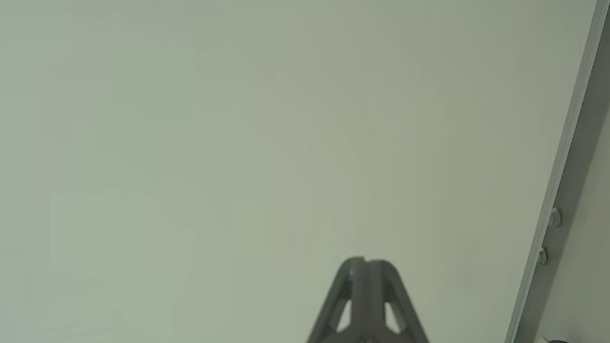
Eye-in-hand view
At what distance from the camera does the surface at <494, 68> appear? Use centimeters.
67.1
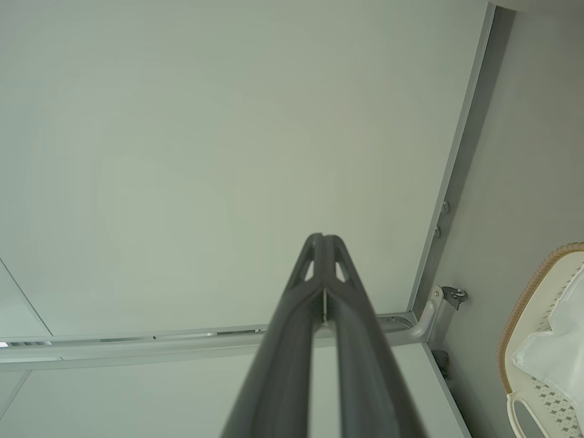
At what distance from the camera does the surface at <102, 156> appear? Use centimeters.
67.5
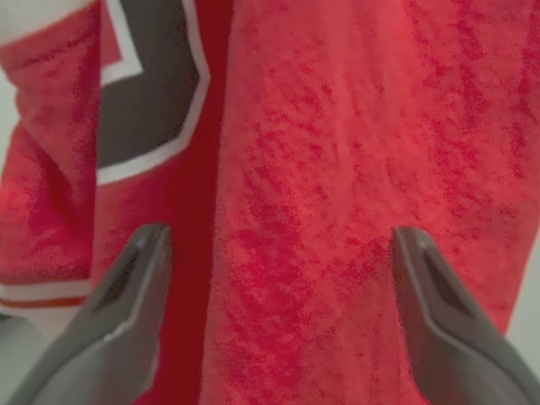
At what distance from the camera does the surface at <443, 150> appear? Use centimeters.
12.7
